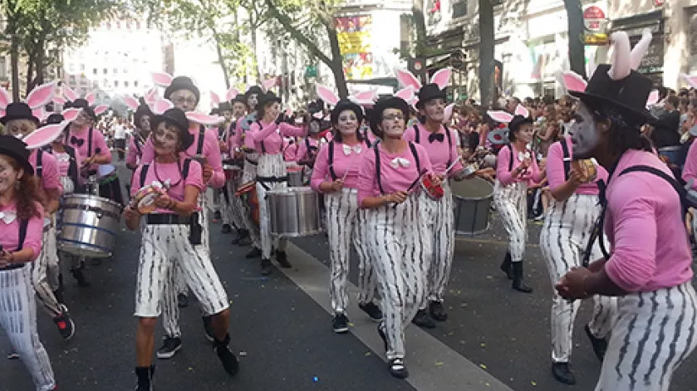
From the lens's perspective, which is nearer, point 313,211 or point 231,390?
point 231,390

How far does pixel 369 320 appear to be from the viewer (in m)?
6.35

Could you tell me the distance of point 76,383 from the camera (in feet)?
16.3

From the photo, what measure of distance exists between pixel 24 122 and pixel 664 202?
5.30m

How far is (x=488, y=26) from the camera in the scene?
630 inches

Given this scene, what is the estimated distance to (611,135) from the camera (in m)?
2.71

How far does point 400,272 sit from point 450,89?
25211 millimetres

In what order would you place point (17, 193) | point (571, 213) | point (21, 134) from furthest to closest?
point (21, 134), point (571, 213), point (17, 193)

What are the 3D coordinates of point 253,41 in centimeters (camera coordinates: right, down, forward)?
(-550, -897, 4011)

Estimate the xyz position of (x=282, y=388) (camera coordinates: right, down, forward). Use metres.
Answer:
(-0.45, 1.33, 4.77)

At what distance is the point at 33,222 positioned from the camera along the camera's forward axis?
4.25 m

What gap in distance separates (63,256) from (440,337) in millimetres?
5214

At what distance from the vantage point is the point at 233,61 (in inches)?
1781

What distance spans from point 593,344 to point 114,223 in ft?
13.3

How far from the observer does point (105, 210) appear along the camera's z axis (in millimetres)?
5949

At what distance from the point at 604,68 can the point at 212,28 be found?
39.0 metres

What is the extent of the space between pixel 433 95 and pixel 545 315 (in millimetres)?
2299

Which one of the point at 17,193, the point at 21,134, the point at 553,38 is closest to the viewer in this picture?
the point at 17,193

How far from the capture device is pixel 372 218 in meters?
5.23

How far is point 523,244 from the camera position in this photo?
7.33 metres

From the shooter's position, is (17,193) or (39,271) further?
(39,271)

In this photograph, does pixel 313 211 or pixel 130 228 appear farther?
pixel 313 211

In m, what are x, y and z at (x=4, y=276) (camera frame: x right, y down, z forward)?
(-2.08, 0.49, 4.15)
